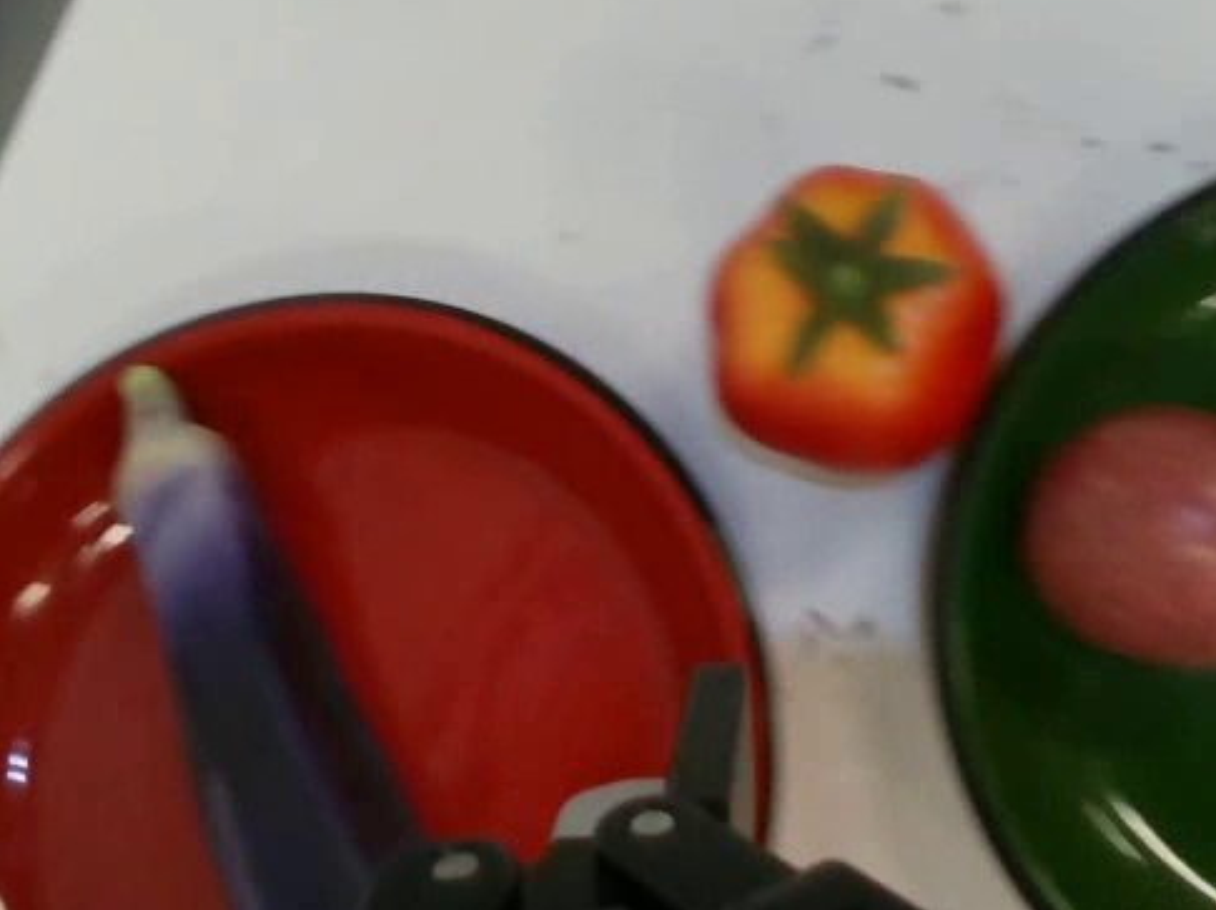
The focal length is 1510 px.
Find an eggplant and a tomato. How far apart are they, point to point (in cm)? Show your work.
Eggplant: at (221, 668), depth ≈ 37.7 cm
Tomato: at (856, 317), depth ≈ 34.5 cm
Offset across the image ≈ 17.7 cm
Depth offset = 37.7 - 34.5 = 3.2 cm
Distance = √(offset across the image² + depth offset²) = √(17.7² + 3.2²) = 18.0 cm
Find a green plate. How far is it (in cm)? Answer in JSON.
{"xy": [1177, 843], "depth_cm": 36.4}
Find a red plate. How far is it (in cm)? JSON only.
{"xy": [500, 570], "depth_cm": 40.6}
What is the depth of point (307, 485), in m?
0.418
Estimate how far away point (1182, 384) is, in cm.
38.3
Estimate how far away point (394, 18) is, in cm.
45.3
